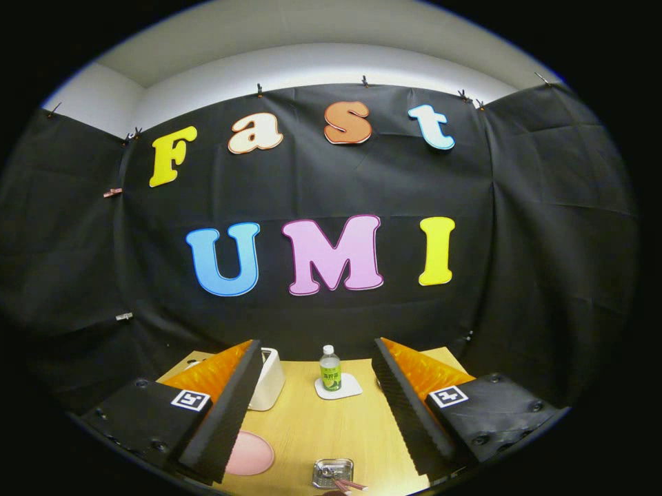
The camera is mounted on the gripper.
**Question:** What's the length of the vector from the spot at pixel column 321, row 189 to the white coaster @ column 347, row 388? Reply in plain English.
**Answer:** About 79.7 cm apart.

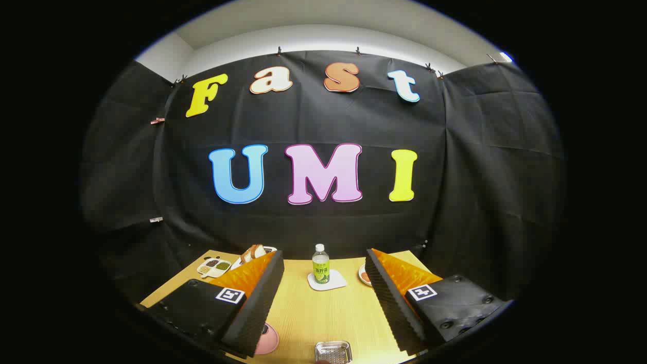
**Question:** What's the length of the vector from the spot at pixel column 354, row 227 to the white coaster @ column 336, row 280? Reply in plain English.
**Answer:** About 32.8 cm apart.

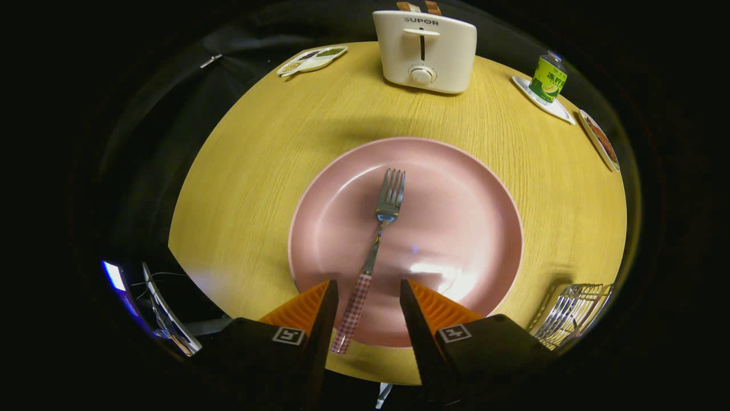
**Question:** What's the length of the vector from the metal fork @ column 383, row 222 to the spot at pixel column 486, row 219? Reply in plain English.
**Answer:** About 9.7 cm apart.

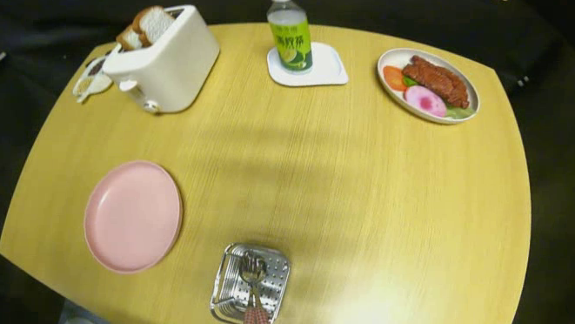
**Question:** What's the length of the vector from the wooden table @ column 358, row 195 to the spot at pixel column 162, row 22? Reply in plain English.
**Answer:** About 45.2 cm apart.

